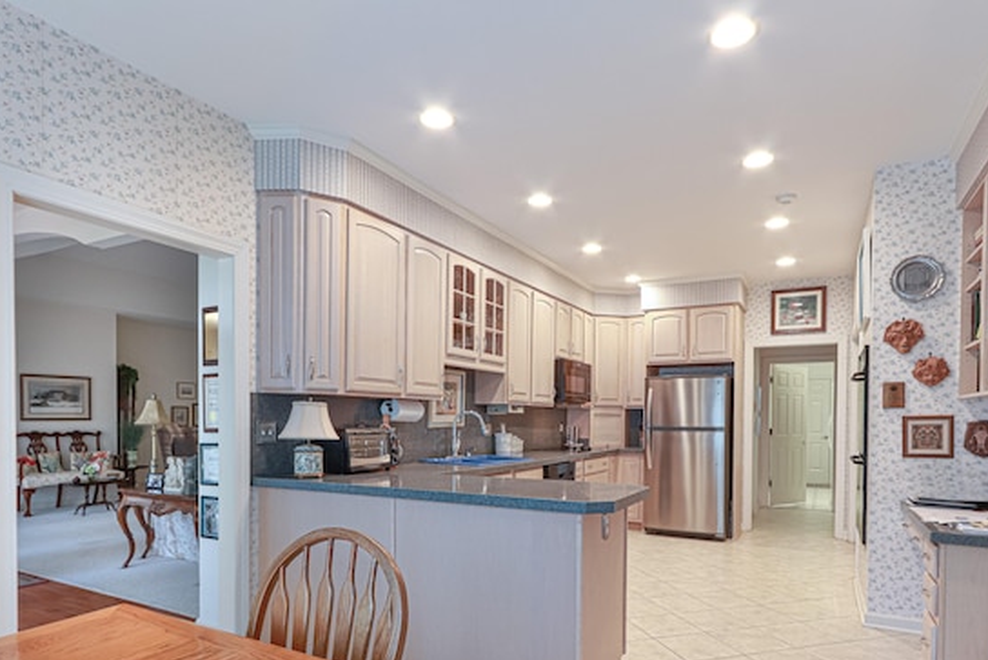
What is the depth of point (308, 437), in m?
3.008
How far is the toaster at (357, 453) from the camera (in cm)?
335.4
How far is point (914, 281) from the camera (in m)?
3.260
